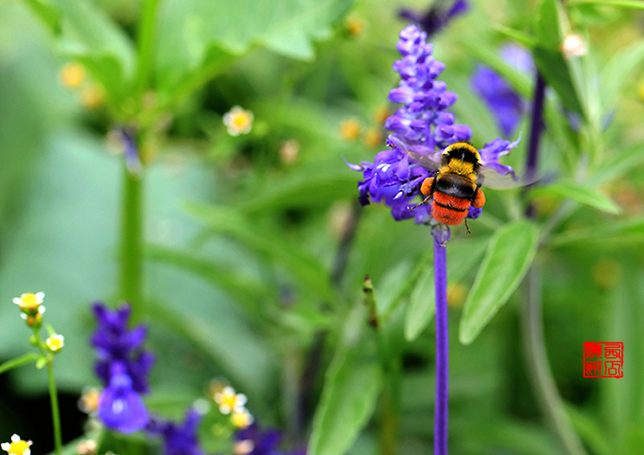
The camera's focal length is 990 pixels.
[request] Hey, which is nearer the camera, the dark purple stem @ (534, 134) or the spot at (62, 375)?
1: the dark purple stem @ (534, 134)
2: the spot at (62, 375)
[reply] 1: the dark purple stem @ (534, 134)
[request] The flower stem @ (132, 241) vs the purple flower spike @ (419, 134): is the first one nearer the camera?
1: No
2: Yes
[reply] 1: No
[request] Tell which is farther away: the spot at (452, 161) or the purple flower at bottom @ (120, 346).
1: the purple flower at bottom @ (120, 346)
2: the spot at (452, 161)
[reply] 1: the purple flower at bottom @ (120, 346)
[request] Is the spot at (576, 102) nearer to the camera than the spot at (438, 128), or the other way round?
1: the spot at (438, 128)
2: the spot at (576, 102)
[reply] 1: the spot at (438, 128)
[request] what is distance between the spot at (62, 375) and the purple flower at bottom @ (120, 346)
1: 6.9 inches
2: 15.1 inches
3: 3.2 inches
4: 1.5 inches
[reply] 3: 3.2 inches
